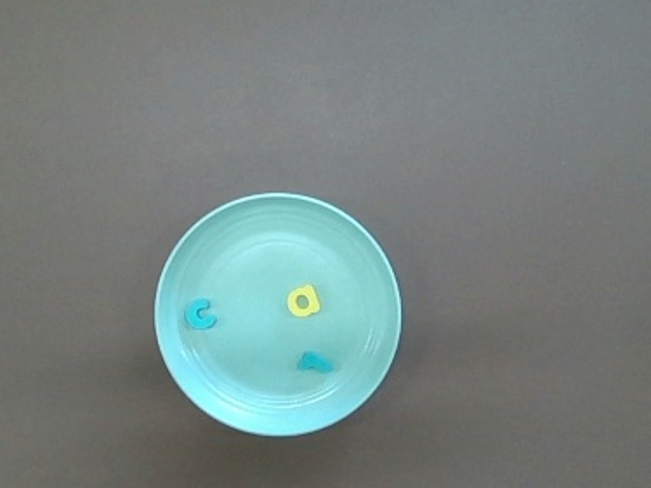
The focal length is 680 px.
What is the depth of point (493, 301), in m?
0.561
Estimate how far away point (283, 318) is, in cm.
56.0
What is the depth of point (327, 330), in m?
0.561
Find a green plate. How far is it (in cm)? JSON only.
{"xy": [276, 360], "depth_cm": 56.4}
